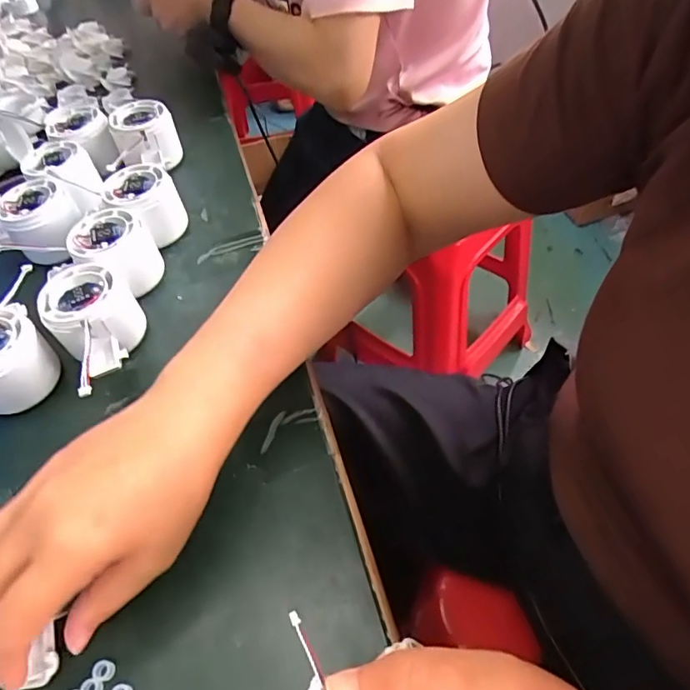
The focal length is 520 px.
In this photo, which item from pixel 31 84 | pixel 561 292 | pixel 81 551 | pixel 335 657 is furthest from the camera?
pixel 561 292

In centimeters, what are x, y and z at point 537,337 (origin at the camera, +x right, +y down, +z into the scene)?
(47.9, -2.0, 130.2)

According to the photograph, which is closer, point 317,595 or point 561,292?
point 317,595

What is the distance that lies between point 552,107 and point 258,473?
253 millimetres

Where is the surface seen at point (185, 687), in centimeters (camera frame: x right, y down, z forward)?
(-7.6, 16.4, 25.1)

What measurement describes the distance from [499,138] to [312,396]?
0.186 m

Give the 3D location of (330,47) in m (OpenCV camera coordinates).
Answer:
(-0.014, -0.286, 0.505)

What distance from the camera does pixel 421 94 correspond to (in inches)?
26.54

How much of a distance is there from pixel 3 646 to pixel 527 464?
0.397m

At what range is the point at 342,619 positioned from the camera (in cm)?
26.3

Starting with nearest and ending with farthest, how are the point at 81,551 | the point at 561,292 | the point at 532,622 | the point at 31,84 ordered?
the point at 81,551
the point at 532,622
the point at 31,84
the point at 561,292

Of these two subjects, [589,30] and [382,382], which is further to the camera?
[382,382]

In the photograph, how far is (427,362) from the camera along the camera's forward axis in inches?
41.59

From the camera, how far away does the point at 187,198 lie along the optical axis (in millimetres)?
477

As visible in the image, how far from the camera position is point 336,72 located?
1.733ft

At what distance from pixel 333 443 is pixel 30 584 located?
0.545 ft

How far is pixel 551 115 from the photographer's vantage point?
0.837 feet

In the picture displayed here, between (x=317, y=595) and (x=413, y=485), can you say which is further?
(x=413, y=485)

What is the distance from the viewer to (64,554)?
21.9cm

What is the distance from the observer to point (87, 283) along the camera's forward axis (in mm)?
365

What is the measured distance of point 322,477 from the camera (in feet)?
1.018

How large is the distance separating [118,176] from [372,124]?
39.5cm

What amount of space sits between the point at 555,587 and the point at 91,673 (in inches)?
15.53
